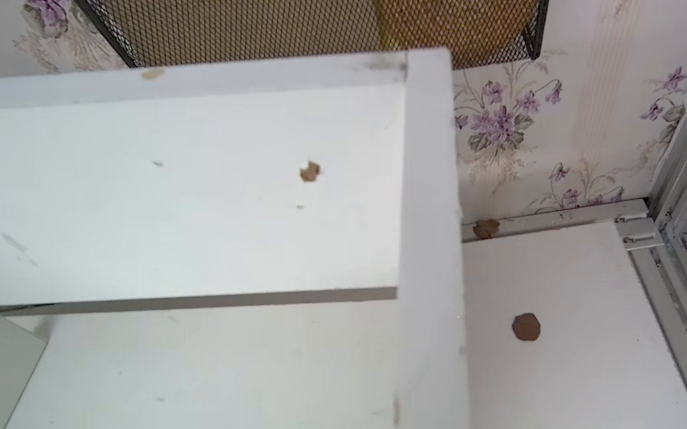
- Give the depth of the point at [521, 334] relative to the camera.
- 42.1 centimetres
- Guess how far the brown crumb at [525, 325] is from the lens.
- 42.6 centimetres
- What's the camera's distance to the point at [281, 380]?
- 18.2 centimetres
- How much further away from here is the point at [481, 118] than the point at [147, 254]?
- 28.0 centimetres
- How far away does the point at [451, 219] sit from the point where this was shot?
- 8.4 centimetres
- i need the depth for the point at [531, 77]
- 41.7 centimetres
